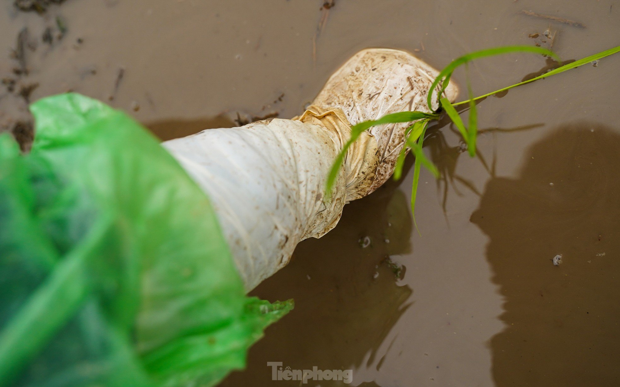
- Tell me the distance from the viewpoint to the mud-stained plastic at <302, 160>.
- 30.0 cm
